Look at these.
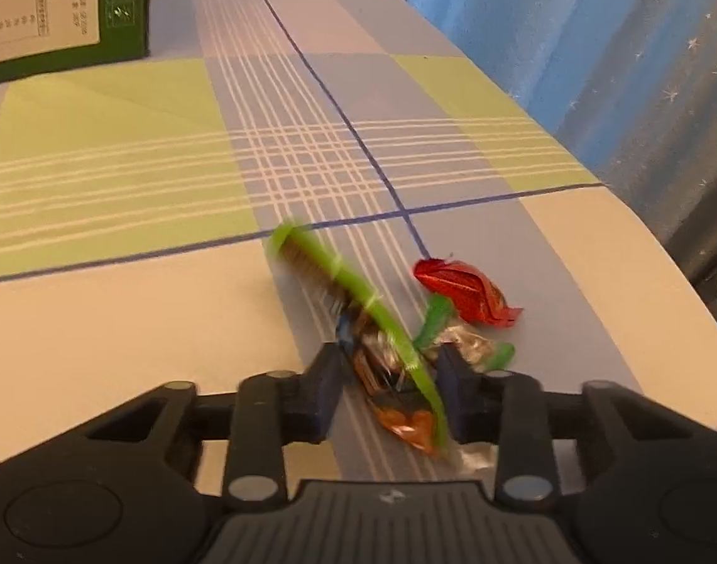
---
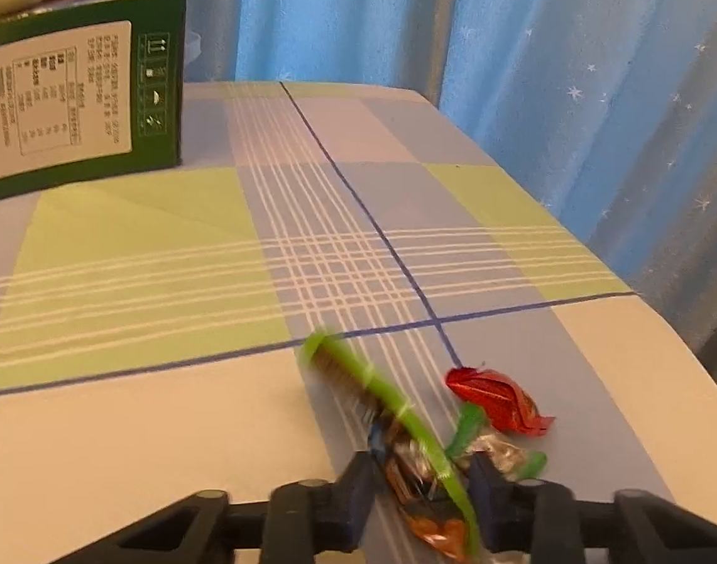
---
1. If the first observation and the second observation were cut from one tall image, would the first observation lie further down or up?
Down
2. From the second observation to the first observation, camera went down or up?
Down
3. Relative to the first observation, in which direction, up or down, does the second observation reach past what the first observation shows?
Up
